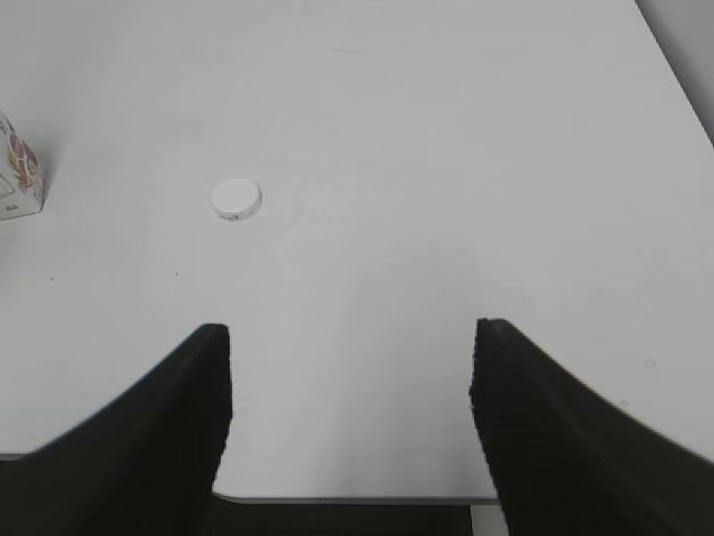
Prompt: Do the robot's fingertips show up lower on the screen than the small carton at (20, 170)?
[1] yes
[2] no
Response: 1

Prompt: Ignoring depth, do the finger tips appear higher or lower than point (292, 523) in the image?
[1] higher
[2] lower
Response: 1

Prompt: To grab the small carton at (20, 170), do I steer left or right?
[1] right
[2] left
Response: 2

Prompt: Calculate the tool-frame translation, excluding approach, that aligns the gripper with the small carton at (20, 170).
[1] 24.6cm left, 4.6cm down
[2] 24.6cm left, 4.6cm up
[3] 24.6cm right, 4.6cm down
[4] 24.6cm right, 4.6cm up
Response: 1

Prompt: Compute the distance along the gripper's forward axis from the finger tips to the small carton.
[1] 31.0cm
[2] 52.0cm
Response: 1

